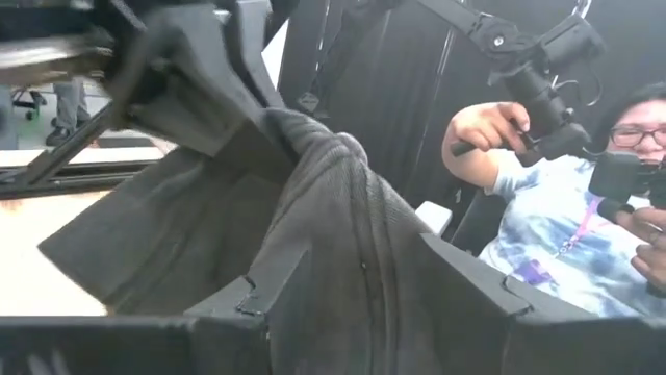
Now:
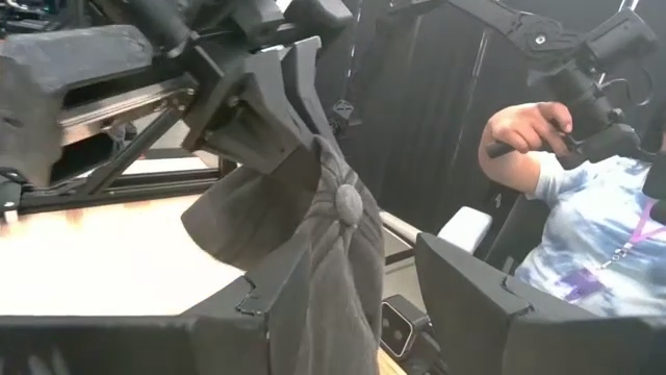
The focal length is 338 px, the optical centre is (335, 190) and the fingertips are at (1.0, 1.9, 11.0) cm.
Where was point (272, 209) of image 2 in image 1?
[218, 201]
